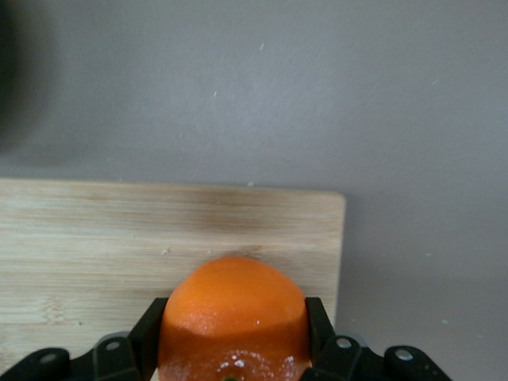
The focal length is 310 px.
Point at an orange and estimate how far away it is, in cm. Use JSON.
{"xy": [235, 325], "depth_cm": 12.5}
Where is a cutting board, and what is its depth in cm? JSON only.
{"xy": [90, 250], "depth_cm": 18.9}
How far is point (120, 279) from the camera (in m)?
0.192
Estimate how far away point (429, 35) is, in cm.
19.9
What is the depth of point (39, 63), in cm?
18.7
